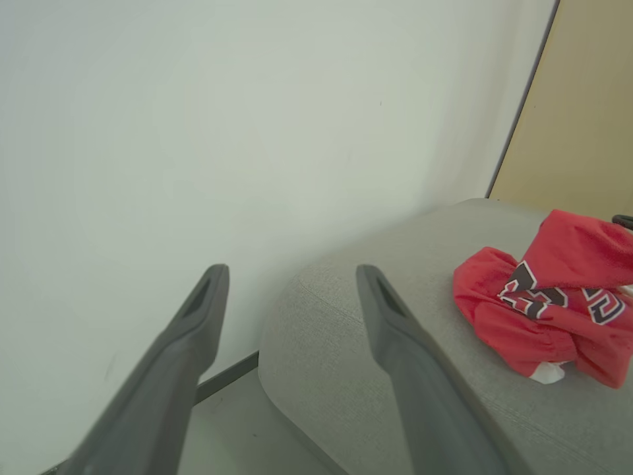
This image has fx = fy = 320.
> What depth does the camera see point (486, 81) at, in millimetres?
1115 mm
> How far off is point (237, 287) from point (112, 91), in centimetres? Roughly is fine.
36 cm
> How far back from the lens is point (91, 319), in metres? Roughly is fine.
0.39 m
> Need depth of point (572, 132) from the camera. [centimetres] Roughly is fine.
139 cm
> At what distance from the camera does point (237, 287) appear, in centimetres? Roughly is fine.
58 cm
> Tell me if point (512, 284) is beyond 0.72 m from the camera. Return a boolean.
false
